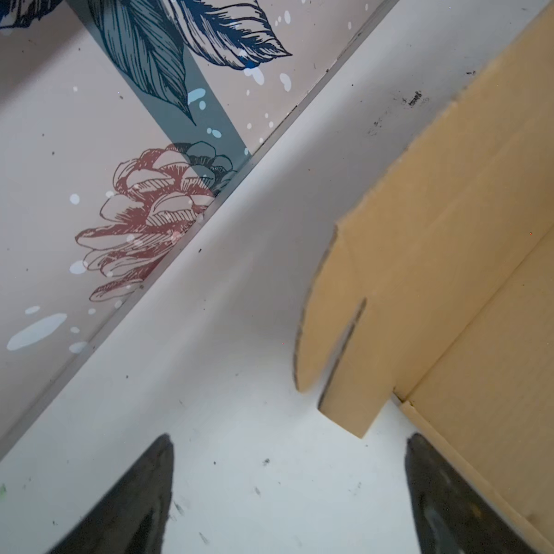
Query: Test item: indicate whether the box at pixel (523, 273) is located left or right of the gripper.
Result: I'm going with right.
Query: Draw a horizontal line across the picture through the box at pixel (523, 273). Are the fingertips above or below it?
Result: In the picture, the fingertips are below the box at pixel (523, 273).
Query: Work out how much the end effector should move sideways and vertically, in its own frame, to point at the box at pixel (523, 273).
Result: It's 23 cm to the right and 5 cm down in the gripper's frame.
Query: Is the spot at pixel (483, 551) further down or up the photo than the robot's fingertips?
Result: In the photo, the spot at pixel (483, 551) appears further down.
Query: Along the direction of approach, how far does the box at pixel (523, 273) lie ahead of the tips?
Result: Estimated 21 cm.
